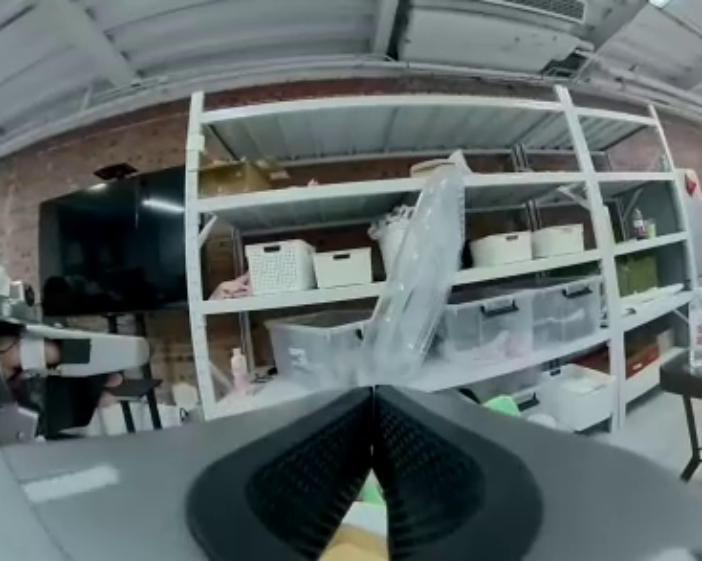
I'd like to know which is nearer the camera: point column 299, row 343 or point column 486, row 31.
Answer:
point column 299, row 343
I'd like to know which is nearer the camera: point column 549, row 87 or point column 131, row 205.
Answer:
point column 131, row 205
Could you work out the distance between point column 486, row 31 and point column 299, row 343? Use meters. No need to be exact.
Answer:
2.1
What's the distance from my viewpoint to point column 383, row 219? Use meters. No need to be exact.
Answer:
1.3
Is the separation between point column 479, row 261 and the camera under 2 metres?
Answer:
Yes
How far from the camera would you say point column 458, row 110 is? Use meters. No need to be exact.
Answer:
1.2
